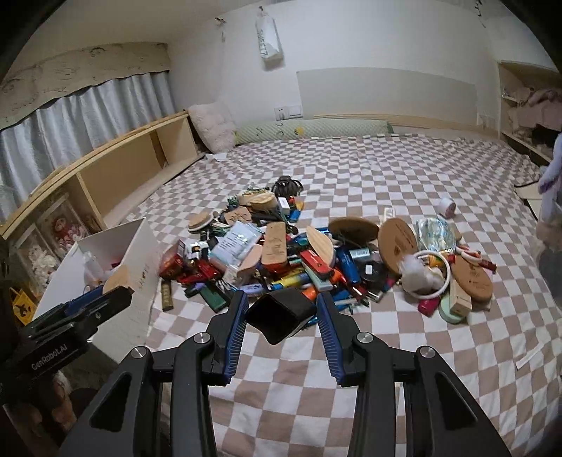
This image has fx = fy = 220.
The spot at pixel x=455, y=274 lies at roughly 9.9 inches from the camera.
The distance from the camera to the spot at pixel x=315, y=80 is 38.5 inches.
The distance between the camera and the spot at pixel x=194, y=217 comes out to 23.2 inches.
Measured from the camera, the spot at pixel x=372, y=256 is 13.2 inches away.
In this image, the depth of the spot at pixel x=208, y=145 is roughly 41.6 inches.
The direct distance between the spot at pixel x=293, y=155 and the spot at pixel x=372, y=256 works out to 27.5 inches.
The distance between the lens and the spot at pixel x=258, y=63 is 37.8 inches.
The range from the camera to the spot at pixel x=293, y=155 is 35.4 inches.
